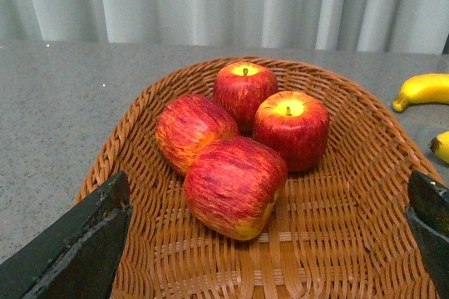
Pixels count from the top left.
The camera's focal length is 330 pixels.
Q: In this photo, with respect to the wicker basket at (336, 240), does the apple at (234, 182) appear left or right?
[A] right
[B] left
A: [B]
Q: Up or down in the image: which way must the apple move to reach the wicker basket at (336, 240)?
[A] down
[B] up
A: [A]
Q: Is the apple under 2.9 cm wide?
[A] No
[B] Yes
A: [A]
